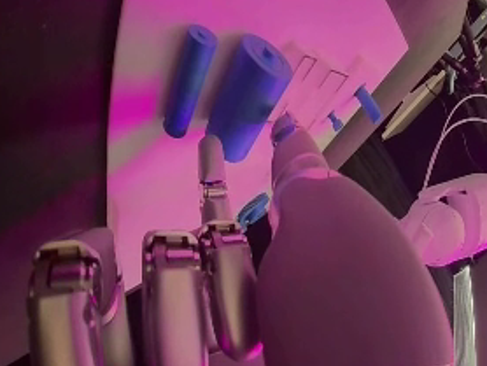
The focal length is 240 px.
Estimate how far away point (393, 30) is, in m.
0.218
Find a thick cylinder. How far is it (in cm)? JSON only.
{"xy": [246, 95], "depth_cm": 11.8}
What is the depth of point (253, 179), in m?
0.306
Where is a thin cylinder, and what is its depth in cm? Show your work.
Location: (190, 77)
Edges: (169, 134), (205, 28)
Size in pixels = √((205 - 169)² + (134 - 28)²) = 112 px
Actual size ≈ 4.8 cm
Depth = focal length × actual size / size in pixels = 240 × 4.8 / 112 = 10.3 cm
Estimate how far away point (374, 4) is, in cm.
16.0
